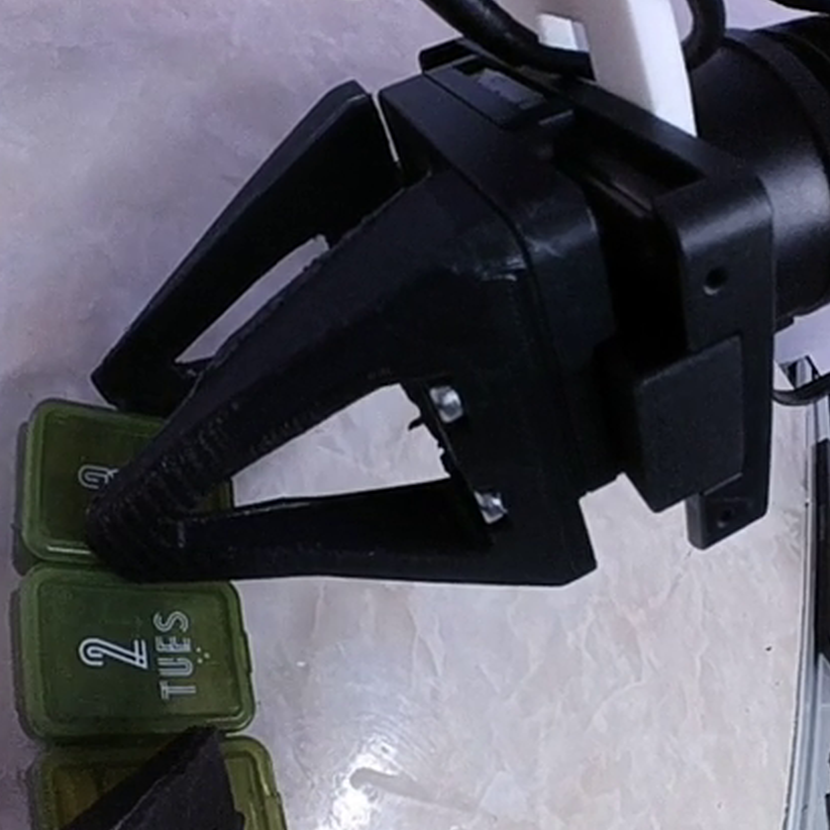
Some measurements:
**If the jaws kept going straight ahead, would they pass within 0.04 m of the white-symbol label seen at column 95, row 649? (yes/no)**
No.

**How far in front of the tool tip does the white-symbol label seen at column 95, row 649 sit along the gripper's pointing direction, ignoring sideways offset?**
0.006 m forward.

